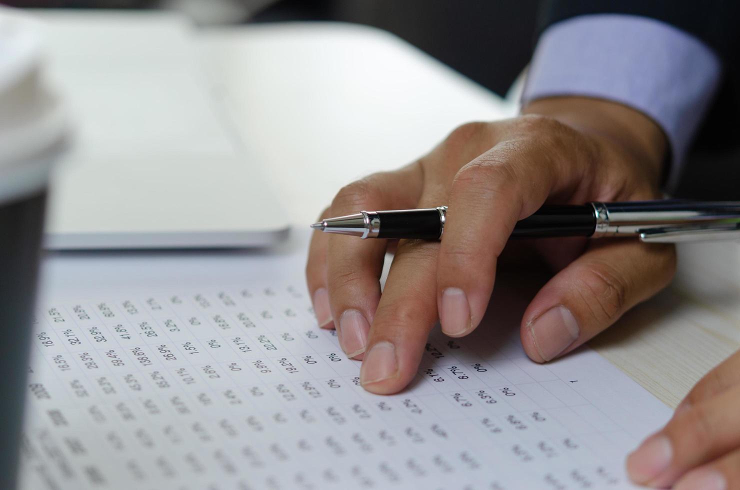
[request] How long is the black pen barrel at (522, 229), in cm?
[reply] approximately 6.7 cm
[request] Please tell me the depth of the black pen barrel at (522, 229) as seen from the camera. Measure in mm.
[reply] approximately 353 mm
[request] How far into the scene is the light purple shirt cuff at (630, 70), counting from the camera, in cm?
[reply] approximately 47.5 cm
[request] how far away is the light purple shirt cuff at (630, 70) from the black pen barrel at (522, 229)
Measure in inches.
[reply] approximately 6.0 in
